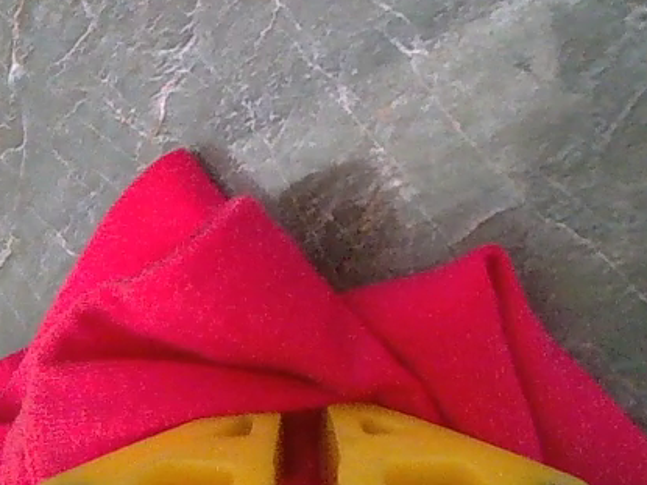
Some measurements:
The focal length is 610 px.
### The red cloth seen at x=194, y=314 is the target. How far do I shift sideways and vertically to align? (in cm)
1.5 centimeters to the left; 2.5 centimeters up.

